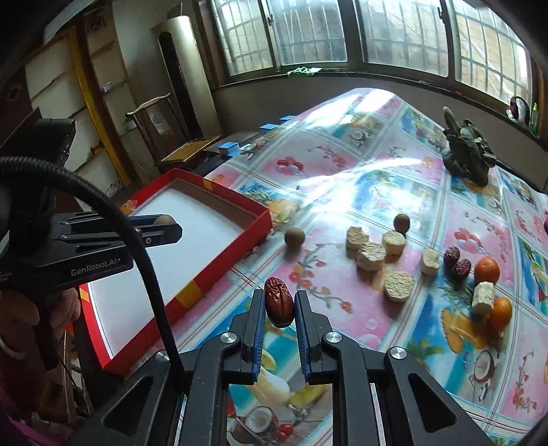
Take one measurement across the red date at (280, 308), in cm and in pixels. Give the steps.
Physical size ≈ 3.0 cm
Endpoints: (277, 278), (282, 328)
Size in pixels = √((282 - 277)² + (328 - 278)²) = 50 px
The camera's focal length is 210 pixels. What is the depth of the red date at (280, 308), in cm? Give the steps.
Depth = focal length × physical size / size in pixels = 210 × 3.0 / 50 = 12.6 cm
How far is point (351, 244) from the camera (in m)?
0.211
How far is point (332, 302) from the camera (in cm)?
18.4
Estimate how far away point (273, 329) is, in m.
0.176
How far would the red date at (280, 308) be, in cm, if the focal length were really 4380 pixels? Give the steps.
Depth = focal length × physical size / size in pixels = 4380 × 3.0 / 50 = 262.8 cm
